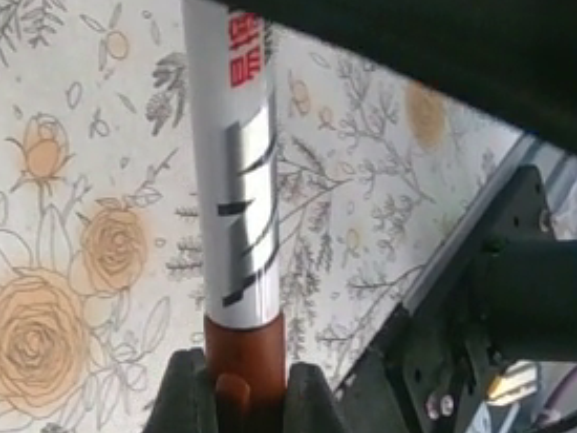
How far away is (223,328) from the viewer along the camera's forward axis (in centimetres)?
11.9

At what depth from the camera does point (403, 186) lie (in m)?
0.434

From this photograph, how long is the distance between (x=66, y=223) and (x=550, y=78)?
0.199 m

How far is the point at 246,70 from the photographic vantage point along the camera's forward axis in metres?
0.104

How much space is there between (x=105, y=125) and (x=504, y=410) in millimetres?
314

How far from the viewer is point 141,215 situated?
294 mm

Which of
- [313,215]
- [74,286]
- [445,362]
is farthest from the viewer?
[445,362]

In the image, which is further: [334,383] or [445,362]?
[445,362]

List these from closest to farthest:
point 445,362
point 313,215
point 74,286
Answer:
point 74,286, point 313,215, point 445,362

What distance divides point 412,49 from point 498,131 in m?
0.450

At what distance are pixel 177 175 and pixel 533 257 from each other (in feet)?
0.719

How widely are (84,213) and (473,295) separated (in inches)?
9.67

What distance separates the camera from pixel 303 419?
110mm

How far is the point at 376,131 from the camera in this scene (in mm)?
418

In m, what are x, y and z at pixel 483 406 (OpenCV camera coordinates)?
(0.103, 0.101, 0.477)

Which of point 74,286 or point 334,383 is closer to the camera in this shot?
point 74,286

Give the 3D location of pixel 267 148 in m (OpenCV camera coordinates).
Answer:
(-0.003, -0.008, 0.110)

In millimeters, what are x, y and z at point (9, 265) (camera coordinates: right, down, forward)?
(-78, 14, 252)

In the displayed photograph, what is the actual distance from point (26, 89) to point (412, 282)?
0.232 metres

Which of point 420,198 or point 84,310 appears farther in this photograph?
point 420,198

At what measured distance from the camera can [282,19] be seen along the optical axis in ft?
0.302

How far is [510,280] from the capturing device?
0.453m

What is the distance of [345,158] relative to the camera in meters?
0.395
